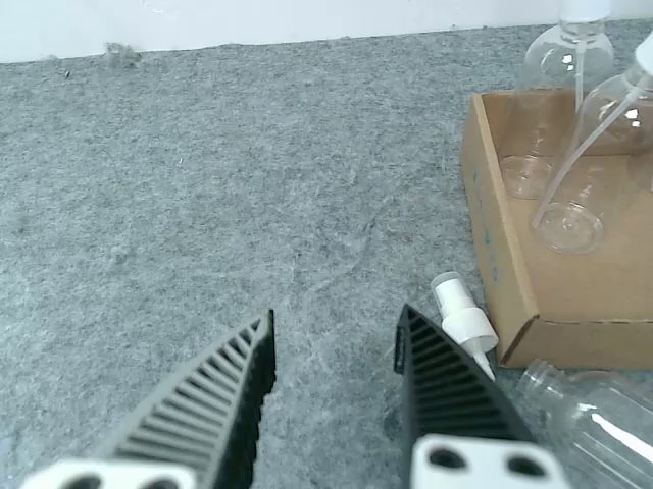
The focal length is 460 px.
The 3D distance between the surface at x=28, y=104 and the surface at x=620, y=36 comes to 519 millimetres.
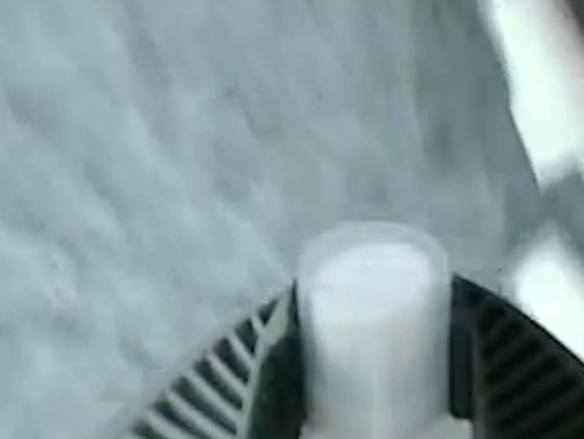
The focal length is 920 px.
The 3D distance between the surface at x=265, y=177 and the surface at x=466, y=265 comes to 53 millimetres.
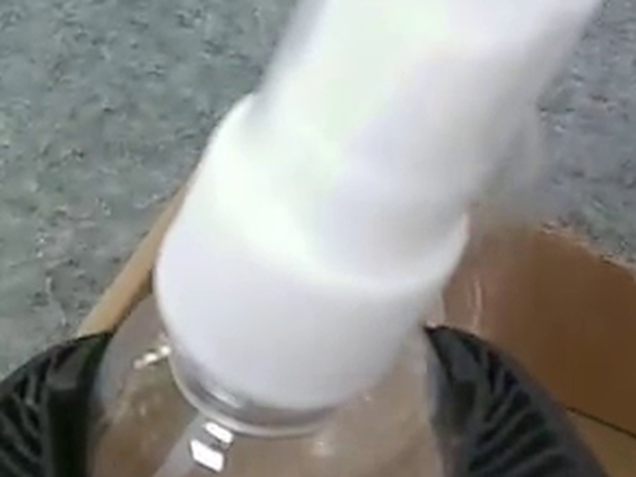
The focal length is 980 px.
The 3D distance between the surface at x=569, y=401 and the surface at x=626, y=323 comes to 30 millimetres.
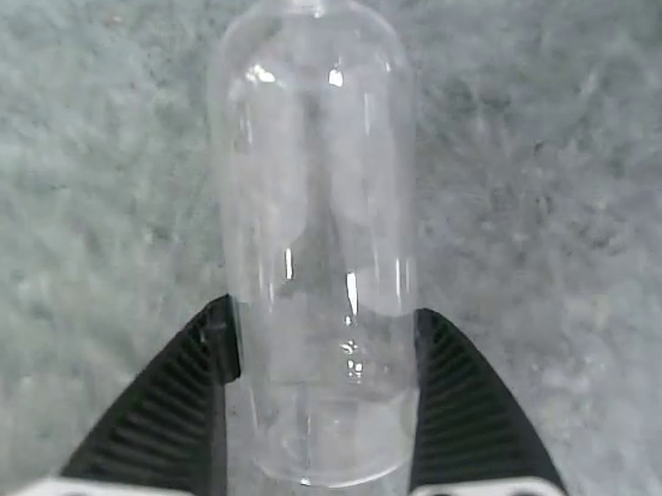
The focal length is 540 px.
The 3D distance between the surface at x=255, y=221 and the surface at x=148, y=181 comes to 36 millimetres.
